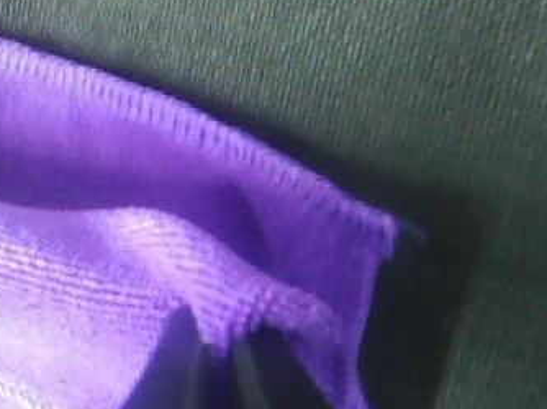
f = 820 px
Input: In this picture, how far from the camera is pixel (x=259, y=246)? Give it in centimetres. Just the number.
Output: 15.3
Input: Is it pixel (x=313, y=264) or pixel (x=251, y=346) that's closer to the camera?
Output: pixel (x=251, y=346)
Input: Is pixel (x=508, y=264) nearer than 32 cm to the camera or not? Return a boolean.
Output: True
Input: how far is pixel (x=508, y=264) from pixel (x=241, y=362) in real life
Give it in centimetres. Just the number.
Output: 6.3
Input: Say whether pixel (x=108, y=41) sits closer to the lens than pixel (x=241, y=362) does. Return a boolean.
Output: False
